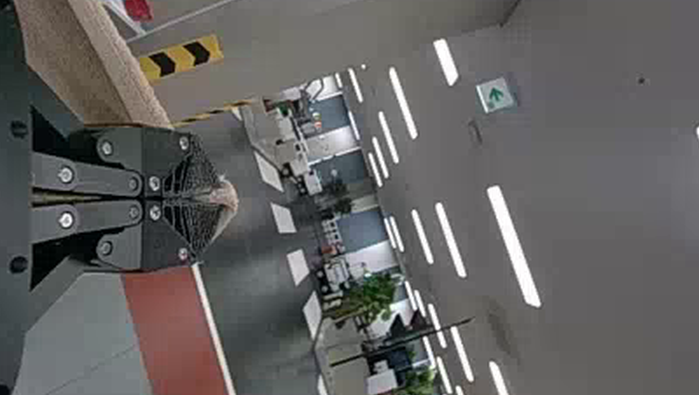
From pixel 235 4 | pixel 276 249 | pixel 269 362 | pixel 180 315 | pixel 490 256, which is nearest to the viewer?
pixel 235 4

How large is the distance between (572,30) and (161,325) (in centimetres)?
284.6

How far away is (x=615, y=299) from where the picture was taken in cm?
250.0

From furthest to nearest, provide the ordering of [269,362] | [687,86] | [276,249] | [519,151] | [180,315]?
[276,249] > [269,362] > [519,151] > [180,315] > [687,86]

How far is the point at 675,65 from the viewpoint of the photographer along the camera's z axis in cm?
160.5

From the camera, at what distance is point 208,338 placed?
104.08 inches

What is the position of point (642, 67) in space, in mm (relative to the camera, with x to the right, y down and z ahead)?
(1366, -608, 1757)

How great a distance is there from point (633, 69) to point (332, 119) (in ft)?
26.959

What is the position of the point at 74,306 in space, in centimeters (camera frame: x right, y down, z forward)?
(-111.5, 44.3, 152.0)

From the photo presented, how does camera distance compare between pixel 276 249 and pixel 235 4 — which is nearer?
pixel 235 4

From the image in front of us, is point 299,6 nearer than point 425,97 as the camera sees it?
Yes

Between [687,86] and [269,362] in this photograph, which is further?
[269,362]

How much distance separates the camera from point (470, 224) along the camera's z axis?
5.039 m

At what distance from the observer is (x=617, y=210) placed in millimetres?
2230

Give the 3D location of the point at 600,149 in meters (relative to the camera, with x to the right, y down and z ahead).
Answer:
(1.468, -0.282, 2.210)

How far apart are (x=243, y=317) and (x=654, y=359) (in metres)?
3.070

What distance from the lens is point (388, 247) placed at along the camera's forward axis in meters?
10.633

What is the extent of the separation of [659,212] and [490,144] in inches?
72.21

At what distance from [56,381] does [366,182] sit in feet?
29.873

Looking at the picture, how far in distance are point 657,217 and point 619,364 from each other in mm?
1339

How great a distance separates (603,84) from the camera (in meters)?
2.022

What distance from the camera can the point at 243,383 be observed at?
9.797ft

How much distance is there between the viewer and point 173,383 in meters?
2.047
